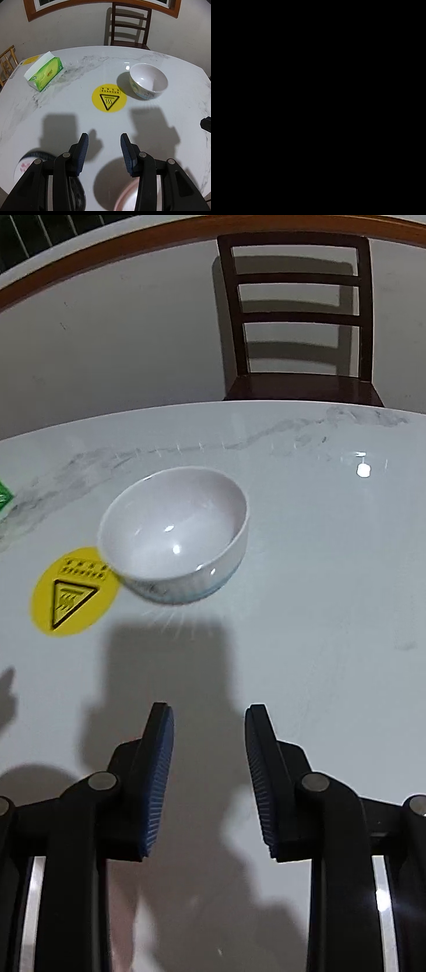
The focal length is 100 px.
**How far away from the viewer does the white bowl at [148, 80] sit, in m? Reply in plain English.**
The distance from the camera to the white bowl at [148, 80] is 0.302 m.

**How far away from the viewer does the yellow round heat-warning sticker at [109, 100] sit, in m? Reply in plain English.**
The distance from the camera to the yellow round heat-warning sticker at [109, 100] is 0.275 m.

**How far away from the viewer does the green tissue box at [44, 73] sit, in m? Reply in plain English.**
The distance from the camera to the green tissue box at [44, 73] is 0.277 m.

**How far away from the viewer does the marble table at [72, 123] sit, in m? Reply in plain English.**
The distance from the camera to the marble table at [72, 123] is 0.239 m.

**How far away from the viewer does the surface at [87, 152] sit, in m? Reply in plain English.**
The distance from the camera to the surface at [87, 152] is 0.203 m.

**How far away from the viewer does the surface at [175, 166] sit, in m? Reply in plain English.**
The distance from the camera to the surface at [175, 166] is 0.053 m.

**Measure the straight-line distance from the marble table at [72, 123] to the white bowl at [148, 80]. [m] Reply in plain English.**
The marble table at [72, 123] and the white bowl at [148, 80] sit about 0.268 m from each other.

**Could you figure out which of the surface at [86, 73] and the surface at [86, 143] is farther away? Reply in plain English.**
Of the surface at [86, 73] and the surface at [86, 143], the one farther from the camera is the surface at [86, 73].

